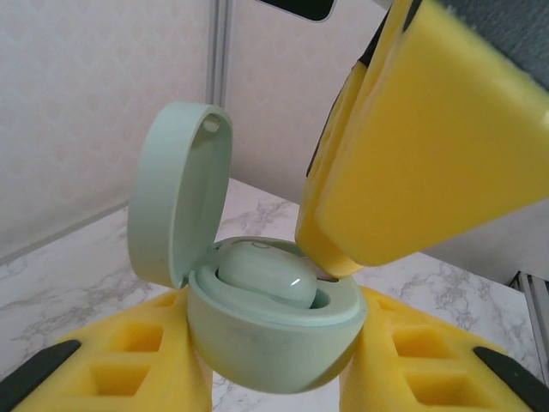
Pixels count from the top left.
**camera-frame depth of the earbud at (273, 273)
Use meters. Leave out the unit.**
0.074

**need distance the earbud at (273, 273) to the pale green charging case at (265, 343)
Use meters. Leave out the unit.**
0.015

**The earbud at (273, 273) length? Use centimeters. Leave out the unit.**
2.3

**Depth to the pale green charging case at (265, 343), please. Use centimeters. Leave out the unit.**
6.4

